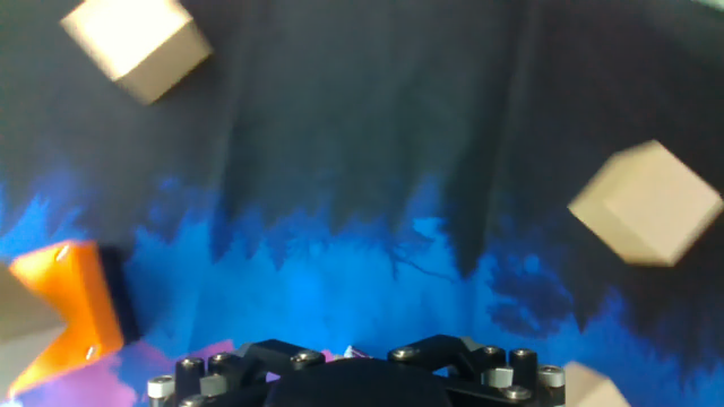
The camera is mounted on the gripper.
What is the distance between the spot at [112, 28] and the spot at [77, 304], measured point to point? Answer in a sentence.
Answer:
They're about 18.8 centimetres apart.
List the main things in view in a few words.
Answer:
pale blocks, orange notched object, patterned cloth, black gripper
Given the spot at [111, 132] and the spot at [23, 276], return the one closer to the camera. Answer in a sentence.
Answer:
That's the spot at [23, 276].
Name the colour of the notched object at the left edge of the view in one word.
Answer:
orange
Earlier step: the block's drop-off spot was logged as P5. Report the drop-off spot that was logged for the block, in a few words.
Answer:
P5
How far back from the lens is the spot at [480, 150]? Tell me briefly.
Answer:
Approximately 41.2 centimetres.
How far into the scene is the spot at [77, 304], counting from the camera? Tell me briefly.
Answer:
About 33.3 centimetres.
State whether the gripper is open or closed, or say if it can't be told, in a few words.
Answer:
can't tell from this view
